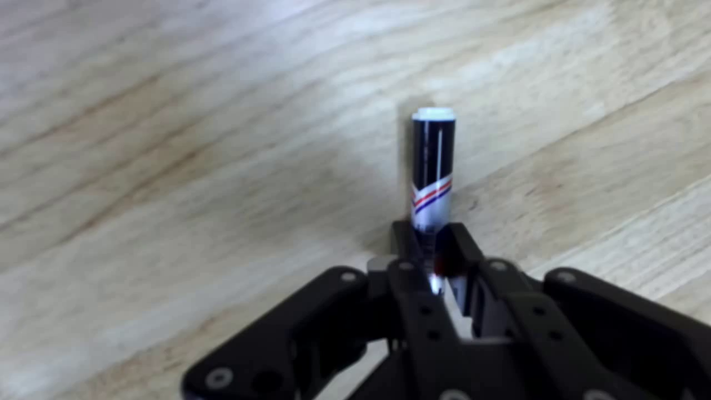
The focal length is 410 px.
> How far is it from the surface at (124, 65) over to the marker at (434, 150), in centimetres? No need to be exact. Number only.
11
> The marker at (434, 150) is how far from the camera, in centimetres? No need to be exact. Number only.
15
> What is the distance between the camera and the surface at (219, 316), in centimetres? No need to be exact. Number only.
17
> From this vantage point, how far off is the surface at (136, 279), in centimetres? No need to be exact. Number only.
16
> What's the depth of the surface at (429, 75) in this frame, in centimetres? No need to be exact. Number only.
16
> Camera-to-surface at (22, 210) range, in centimetres? No need to be exact. Number only.
14
> Is the surface at (124, 65) out past 10 cm from the camera? Reply YES or NO.
YES
